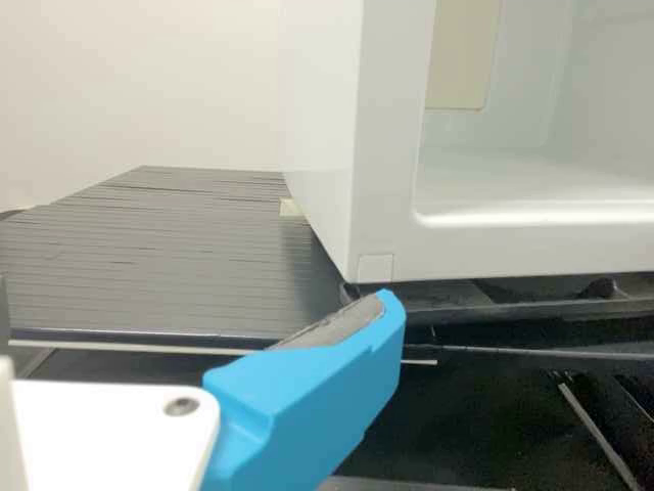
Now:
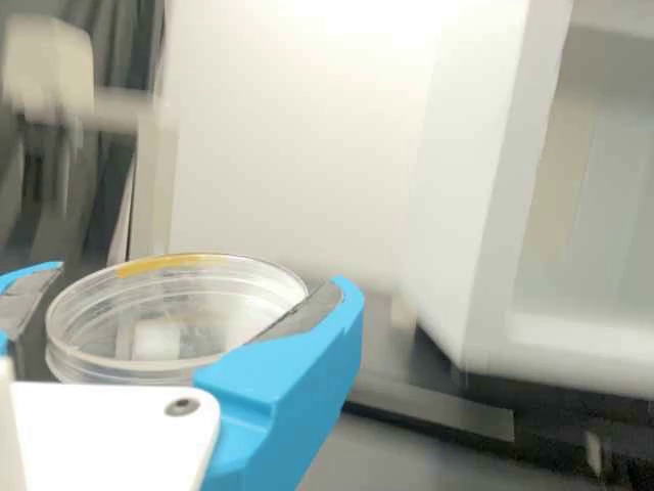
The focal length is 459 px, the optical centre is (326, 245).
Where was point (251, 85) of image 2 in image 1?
out of view
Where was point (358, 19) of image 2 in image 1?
out of view
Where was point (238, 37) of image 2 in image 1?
out of view
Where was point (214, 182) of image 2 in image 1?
[22, 53]
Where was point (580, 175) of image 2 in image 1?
out of view
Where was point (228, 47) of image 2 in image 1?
out of view
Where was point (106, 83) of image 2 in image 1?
out of view
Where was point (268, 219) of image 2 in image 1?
[109, 95]
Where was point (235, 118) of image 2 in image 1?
out of view
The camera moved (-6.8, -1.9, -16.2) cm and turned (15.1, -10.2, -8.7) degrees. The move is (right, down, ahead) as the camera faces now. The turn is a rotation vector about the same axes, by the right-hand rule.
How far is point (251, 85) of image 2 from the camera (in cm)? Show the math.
Same point in image 1: out of view, so can't triangulate
Estimated depth ≈ 113.0 cm
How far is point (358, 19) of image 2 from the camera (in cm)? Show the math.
Same point in image 1: out of view, so can't triangulate
Estimated depth ≈ 106.7 cm
